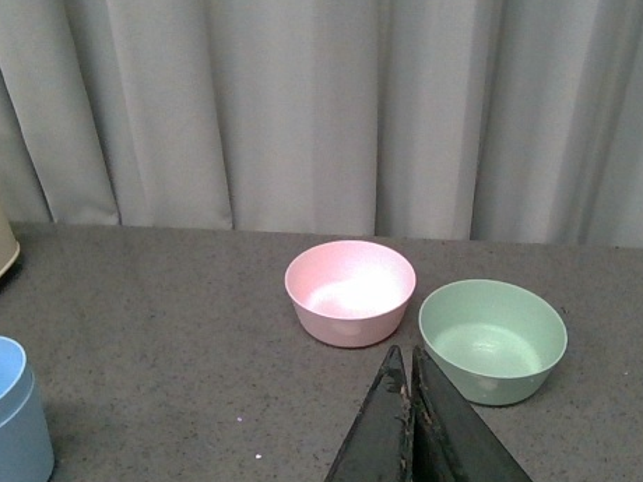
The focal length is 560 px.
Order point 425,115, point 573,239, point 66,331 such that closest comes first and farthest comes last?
1. point 66,331
2. point 425,115
3. point 573,239

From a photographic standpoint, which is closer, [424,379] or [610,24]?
[424,379]

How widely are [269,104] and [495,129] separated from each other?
25.1cm

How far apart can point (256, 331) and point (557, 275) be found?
32.2 cm

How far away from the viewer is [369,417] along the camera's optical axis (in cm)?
8.0

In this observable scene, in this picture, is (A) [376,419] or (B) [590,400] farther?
(B) [590,400]

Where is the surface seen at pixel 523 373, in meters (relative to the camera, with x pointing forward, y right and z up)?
(0.461, 0.170, -0.112)

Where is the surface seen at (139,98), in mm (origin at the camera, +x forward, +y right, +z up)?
(581, -188, 148)

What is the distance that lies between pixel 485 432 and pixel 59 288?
0.594m

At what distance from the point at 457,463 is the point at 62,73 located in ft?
2.022

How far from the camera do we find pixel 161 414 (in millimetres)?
443

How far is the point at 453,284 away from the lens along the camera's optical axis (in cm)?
49.3

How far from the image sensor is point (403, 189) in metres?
0.647

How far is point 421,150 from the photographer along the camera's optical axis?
60.6 centimetres

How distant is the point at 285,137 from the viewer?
1.980 ft

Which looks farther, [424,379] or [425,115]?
[425,115]

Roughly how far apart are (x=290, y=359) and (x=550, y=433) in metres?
0.218

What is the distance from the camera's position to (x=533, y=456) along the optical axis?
1.303 feet

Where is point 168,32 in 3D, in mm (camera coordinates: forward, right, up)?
(542, -148, 202)

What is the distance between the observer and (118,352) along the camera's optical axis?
50.6cm

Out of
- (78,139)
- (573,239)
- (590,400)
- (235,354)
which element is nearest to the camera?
(590,400)

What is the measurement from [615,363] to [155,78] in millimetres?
512

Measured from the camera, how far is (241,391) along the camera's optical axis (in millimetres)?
459
